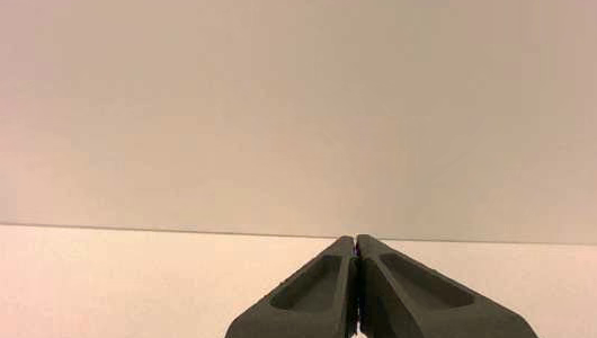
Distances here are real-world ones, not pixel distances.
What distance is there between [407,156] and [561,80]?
0.645 ft

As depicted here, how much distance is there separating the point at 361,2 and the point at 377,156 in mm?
190

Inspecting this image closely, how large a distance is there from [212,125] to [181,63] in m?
0.086

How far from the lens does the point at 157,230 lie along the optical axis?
0.726 m

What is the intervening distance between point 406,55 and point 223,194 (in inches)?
12.24

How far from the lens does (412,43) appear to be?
0.533 meters

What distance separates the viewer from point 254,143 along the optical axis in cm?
62.8

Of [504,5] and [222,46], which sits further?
[222,46]

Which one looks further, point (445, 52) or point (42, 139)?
point (42, 139)

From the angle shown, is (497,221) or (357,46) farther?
(497,221)

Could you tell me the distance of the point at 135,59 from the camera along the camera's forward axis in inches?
23.53

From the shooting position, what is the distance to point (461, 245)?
25.22 inches

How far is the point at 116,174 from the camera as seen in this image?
68.8 cm

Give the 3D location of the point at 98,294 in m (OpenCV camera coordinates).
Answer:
(-0.254, 0.161, 0.622)

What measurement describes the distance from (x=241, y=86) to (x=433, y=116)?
0.773 ft

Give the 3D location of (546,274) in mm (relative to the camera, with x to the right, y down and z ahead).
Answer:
(312, 133, 581)

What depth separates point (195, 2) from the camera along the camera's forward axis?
550 mm

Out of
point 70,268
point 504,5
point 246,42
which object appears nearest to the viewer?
point 504,5

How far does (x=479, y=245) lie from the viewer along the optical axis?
637 millimetres

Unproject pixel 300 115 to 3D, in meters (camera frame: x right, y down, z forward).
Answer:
(0.003, -0.067, 0.598)

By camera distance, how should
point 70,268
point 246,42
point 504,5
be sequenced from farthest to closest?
1. point 70,268
2. point 246,42
3. point 504,5

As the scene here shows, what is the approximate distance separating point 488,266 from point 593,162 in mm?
182

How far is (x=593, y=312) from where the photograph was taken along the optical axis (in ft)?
1.720
